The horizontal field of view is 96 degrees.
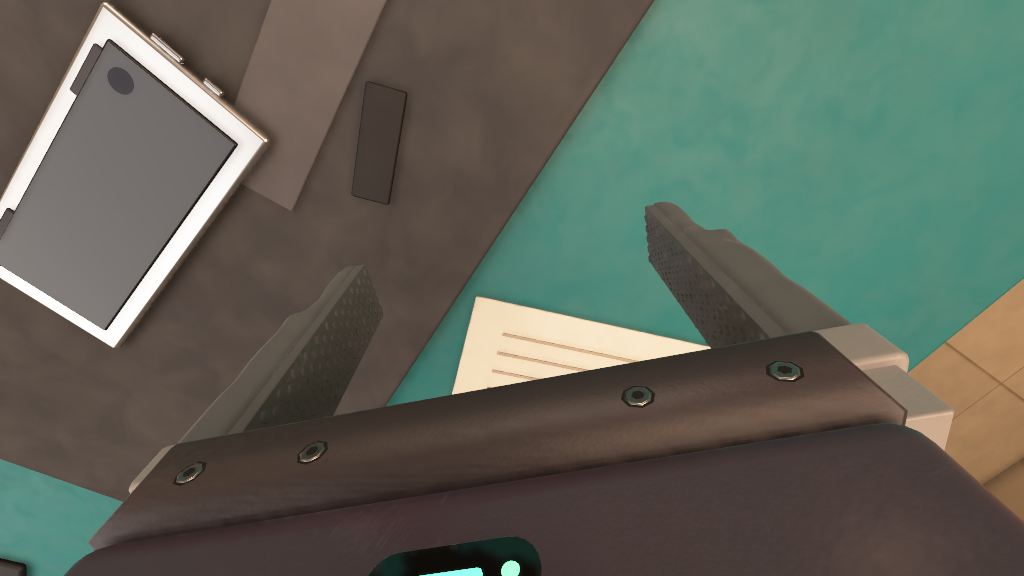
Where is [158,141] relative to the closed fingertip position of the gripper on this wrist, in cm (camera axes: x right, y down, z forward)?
(-23.4, -8.8, 12.4)

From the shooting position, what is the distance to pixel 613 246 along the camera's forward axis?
1.222 ft

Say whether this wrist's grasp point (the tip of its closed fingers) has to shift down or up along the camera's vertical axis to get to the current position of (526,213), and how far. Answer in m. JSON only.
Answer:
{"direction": "up", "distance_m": 0.048}

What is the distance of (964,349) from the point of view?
1.33 m

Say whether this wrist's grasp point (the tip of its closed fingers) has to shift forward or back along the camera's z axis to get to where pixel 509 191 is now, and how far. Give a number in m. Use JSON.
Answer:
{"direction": "forward", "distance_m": 0.156}

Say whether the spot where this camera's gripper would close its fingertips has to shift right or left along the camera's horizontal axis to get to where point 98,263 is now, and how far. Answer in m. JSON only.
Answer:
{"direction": "left", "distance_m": 0.308}

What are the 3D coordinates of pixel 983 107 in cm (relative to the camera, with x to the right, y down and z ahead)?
(33.6, -12.8, 33.0)

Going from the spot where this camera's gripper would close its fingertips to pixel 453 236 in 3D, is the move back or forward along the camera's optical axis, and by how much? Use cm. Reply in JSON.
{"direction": "forward", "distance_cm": 17.1}

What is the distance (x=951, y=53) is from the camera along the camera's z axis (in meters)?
0.32

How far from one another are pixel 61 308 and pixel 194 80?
0.741 ft

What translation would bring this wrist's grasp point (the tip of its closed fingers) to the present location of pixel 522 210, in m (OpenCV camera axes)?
(0.010, -0.050, 0.173)

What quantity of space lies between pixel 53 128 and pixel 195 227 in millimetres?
102

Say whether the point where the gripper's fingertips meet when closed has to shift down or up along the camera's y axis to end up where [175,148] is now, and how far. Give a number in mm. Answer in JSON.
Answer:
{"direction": "up", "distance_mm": 84}

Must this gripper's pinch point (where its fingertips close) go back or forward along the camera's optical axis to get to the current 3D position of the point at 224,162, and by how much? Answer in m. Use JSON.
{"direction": "forward", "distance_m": 0.131}

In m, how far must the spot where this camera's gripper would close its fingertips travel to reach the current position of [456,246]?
0.18

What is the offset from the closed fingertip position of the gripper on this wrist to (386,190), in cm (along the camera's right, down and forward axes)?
(-8.9, -6.1, 15.0)

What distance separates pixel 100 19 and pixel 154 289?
184mm

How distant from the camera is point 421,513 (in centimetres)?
5.6

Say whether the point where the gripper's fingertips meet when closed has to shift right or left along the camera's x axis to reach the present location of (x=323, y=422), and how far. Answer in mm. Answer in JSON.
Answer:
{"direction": "left", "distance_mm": 30}

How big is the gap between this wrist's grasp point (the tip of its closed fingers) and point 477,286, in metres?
0.20
